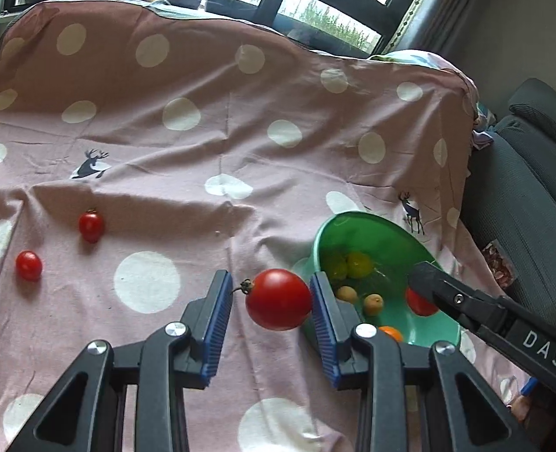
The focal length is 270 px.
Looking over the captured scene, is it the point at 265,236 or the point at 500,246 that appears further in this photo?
the point at 500,246

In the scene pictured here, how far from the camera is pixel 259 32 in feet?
1.52

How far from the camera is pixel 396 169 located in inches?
21.21

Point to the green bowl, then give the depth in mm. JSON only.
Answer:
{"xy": [365, 227], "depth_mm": 333}

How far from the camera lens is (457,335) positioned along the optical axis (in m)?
0.23

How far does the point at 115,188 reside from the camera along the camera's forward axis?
0.26 meters

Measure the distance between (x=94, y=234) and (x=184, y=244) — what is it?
10.0 cm

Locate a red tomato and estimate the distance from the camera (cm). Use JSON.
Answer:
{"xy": [279, 299], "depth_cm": 10.6}

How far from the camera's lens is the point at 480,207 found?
1.930 feet

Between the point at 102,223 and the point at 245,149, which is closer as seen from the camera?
the point at 102,223

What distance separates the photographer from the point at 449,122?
1.730 ft

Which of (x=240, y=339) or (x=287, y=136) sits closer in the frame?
(x=240, y=339)

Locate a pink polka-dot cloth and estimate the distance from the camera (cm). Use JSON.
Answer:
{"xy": [194, 153], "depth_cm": 37.4}

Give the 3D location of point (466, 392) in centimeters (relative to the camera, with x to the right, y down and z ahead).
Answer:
(5.3, 4.7, 5.1)

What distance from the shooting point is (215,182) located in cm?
36.9

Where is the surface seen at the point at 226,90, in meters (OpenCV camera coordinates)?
(-0.097, -0.253, 0.452)

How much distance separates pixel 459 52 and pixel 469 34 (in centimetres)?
12.2

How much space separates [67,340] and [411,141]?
26.50 inches

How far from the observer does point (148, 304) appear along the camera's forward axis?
0.22 meters

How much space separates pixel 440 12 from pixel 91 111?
1323mm

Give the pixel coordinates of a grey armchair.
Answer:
(545, 206)
